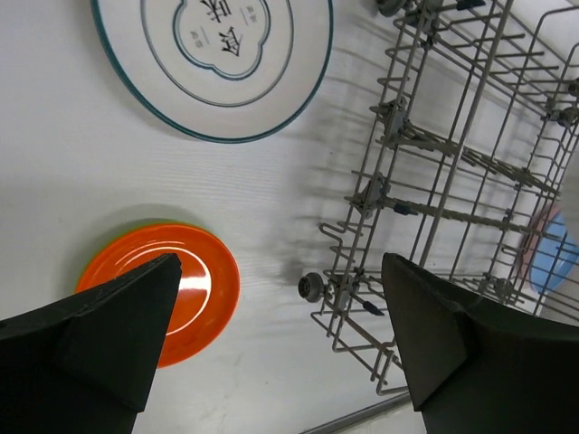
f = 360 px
the point at <175, 90> range from camera (cm) = 30.0
nearest pick (the point at <462, 354>, the point at <248, 410>) = point at <462, 354>
more distant: the point at <27, 397> or the point at <246, 404> = point at <246, 404>
depth of the point at <488, 114> (cm) = 52.6
depth to the point at <427, 223> (cm) = 53.1
